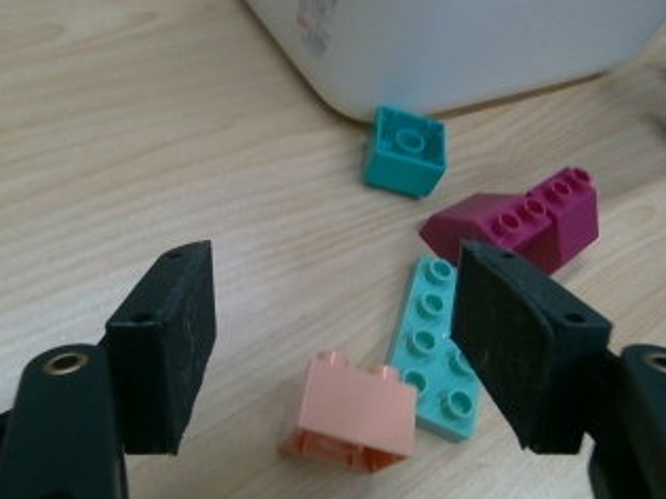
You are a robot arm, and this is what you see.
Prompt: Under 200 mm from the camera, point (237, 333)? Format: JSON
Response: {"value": true}

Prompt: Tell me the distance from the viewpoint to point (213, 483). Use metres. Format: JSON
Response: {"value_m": 0.131}

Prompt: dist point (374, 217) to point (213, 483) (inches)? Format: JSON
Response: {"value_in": 4.8}

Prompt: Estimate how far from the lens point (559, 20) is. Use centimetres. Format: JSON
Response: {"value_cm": 22.8}

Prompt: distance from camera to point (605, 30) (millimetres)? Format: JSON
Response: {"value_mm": 264}

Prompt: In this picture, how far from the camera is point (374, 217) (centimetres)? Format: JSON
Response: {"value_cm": 20.4}

